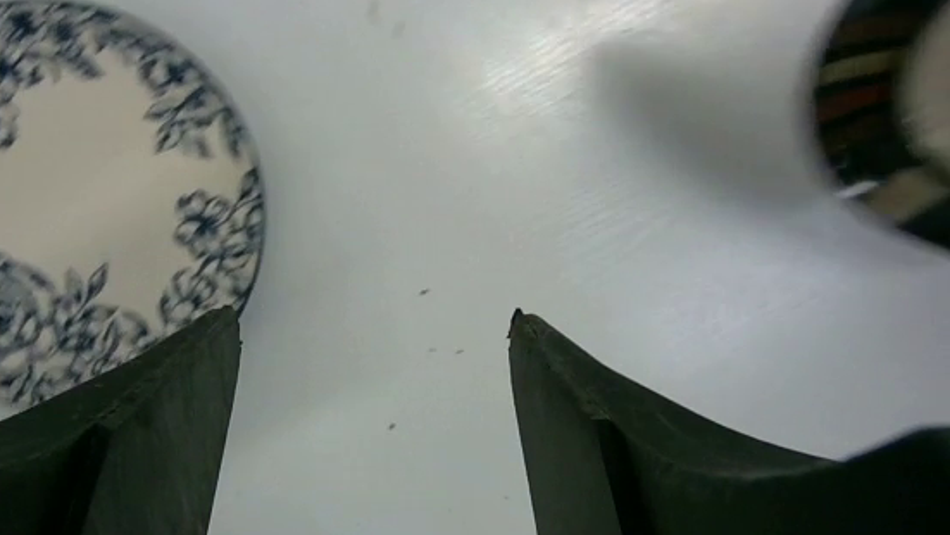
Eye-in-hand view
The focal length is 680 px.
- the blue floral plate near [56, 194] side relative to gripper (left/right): Left.
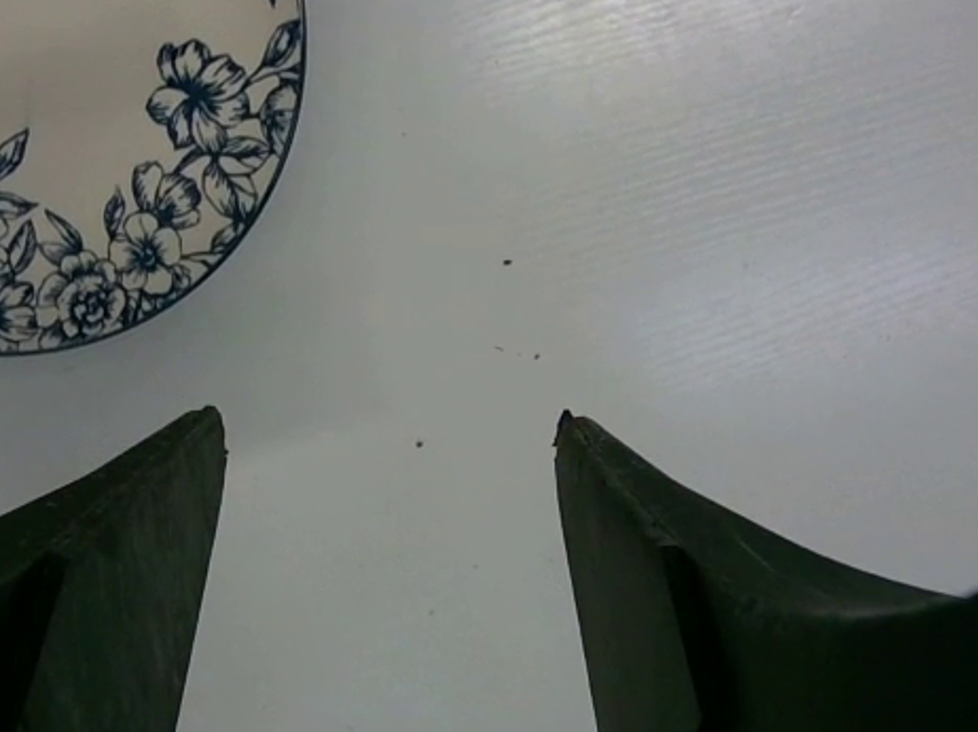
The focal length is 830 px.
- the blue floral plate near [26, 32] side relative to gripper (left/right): Left.
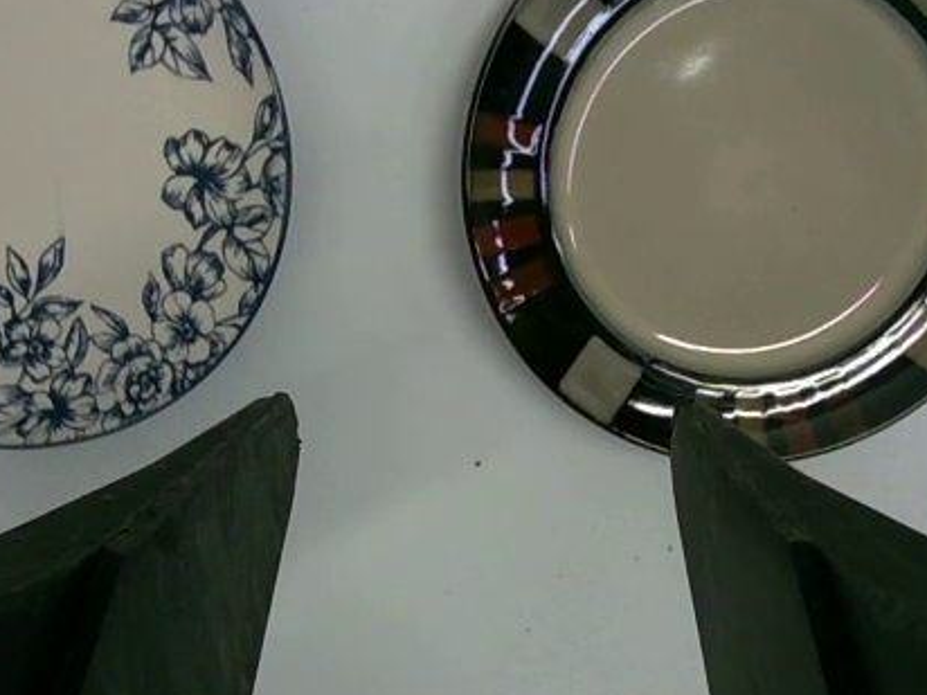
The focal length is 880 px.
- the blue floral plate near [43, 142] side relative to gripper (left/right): Left.
